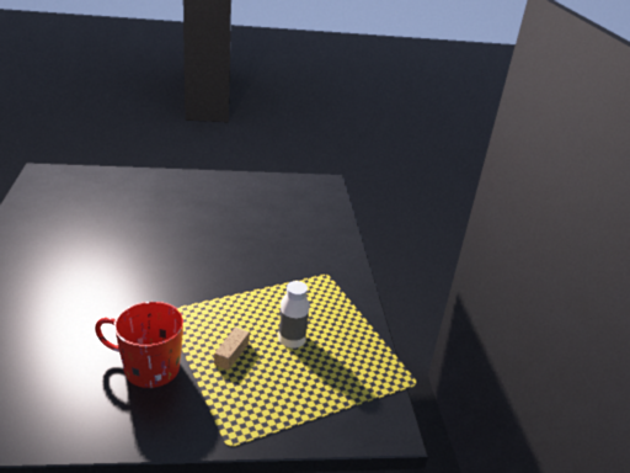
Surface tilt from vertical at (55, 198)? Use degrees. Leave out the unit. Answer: 90
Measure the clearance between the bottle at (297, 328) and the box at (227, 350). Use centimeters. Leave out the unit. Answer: 4.7
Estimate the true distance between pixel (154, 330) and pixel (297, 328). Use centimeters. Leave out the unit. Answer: 21.2
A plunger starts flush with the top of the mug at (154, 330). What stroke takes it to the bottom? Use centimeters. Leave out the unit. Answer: 8.1
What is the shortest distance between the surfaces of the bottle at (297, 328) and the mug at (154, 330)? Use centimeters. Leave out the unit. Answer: 15.0
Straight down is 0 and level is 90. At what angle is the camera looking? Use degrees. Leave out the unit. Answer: 58
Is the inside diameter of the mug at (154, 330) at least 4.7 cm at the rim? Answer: Yes
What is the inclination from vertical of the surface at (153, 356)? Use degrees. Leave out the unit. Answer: 4
